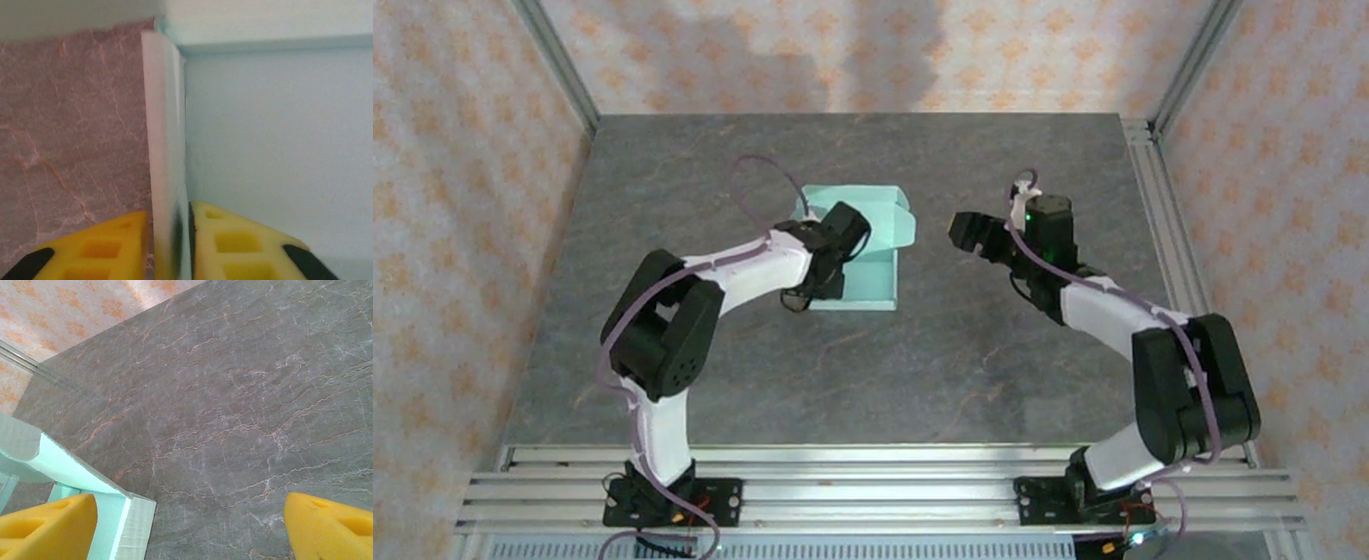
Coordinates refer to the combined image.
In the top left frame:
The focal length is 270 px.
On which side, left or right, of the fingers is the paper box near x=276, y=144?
That's right.

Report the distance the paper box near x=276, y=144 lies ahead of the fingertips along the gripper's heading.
It's 2.2 cm.

